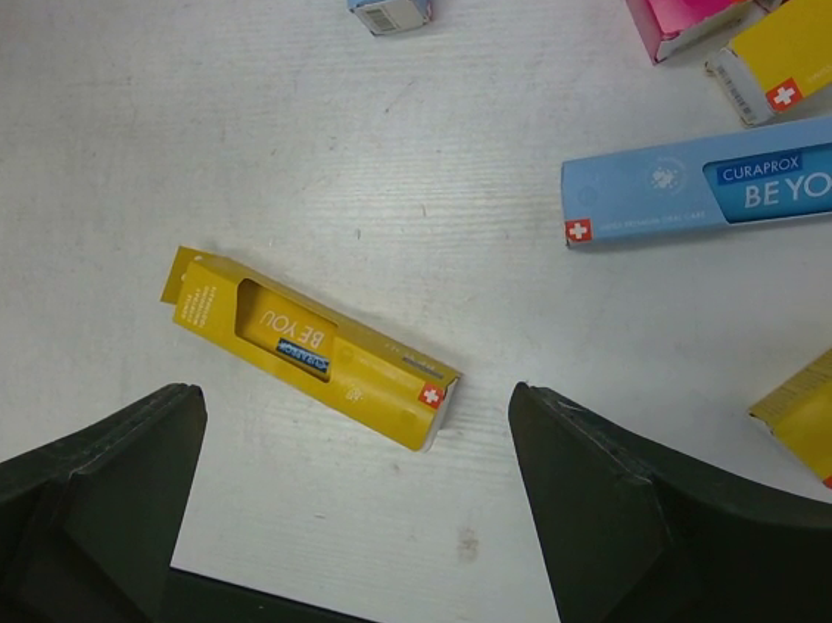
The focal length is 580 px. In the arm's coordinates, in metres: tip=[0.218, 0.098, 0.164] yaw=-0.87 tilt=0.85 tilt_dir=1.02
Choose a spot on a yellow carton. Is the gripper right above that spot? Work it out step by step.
Yellow carton: at (371, 379)
Where the gripper would land: (455, 325)
Offset right in the picture: about -0.035 m
Offset up in the picture: about -0.025 m
Picture right, in the arm's axes = (cos(yaw), sin(yaw)) = (cos(-0.87), sin(-0.87)) = (0.645, -0.764)
Picture up, in the arm's axes = (-sin(yaw), cos(yaw)) = (0.764, 0.645)
Move = offset right * picture right + offset up * picture up = -0.035 * (0.645, -0.764) + (-0.025) * (0.764, 0.645) = (-0.042, 0.011) m
Goal = tip + move = (0.218, 0.098) + (-0.042, 0.011) = (0.176, 0.109) m
Distance to move = sqrt((-0.042)^2 + 0.011^2) = 0.043 m
Lined up (within 0.02 m)? 0.043 >= 0.02, so no
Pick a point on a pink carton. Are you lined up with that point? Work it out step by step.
Pink carton: at (679, 0)
Where the gripper would land: (455, 325)
Offset right in the picture: about 0.095 m
Offset up in the picture: about 0.141 m
Picture right, in the arm's axes = (cos(yaw), sin(yaw)) = (cos(-0.87), sin(-0.87)) = (0.645, -0.764)
Picture up, in the arm's axes = (-sin(yaw), cos(yaw)) = (0.764, 0.645)
Move = offset right * picture right + offset up * picture up = 0.095 * (0.645, -0.764) + 0.141 * (0.764, 0.645) = (0.169, 0.018) m
Goal = tip + move = (0.218, 0.098) + (0.169, 0.018) = (0.387, 0.116) m
Distance to move = sqrt(0.169^2 + 0.018^2) = 0.170 m
Lined up (within 0.02 m)? 0.170 >= 0.02, so no
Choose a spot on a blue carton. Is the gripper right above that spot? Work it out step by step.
Blue carton: at (767, 173)
Where the gripper would land: (455, 325)
Offset right in the picture: about 0.130 m
Offset up in the picture: about 0.071 m
Picture right, in the arm's axes = (cos(yaw), sin(yaw)) = (cos(-0.87), sin(-0.87)) = (0.645, -0.764)
Picture up, in the arm's axes = (-sin(yaw), cos(yaw)) = (0.764, 0.645)
Move = offset right * picture right + offset up * picture up = 0.130 * (0.645, -0.764) + 0.071 * (0.764, 0.645) = (0.138, -0.054) m
Goal = tip + move = (0.218, 0.098) + (0.138, -0.054) = (0.356, 0.044) m
Distance to move = sqrt(0.138^2 + (-0.054)^2) = 0.148 m
Lined up (within 0.02 m)? 0.148 >= 0.02, so no
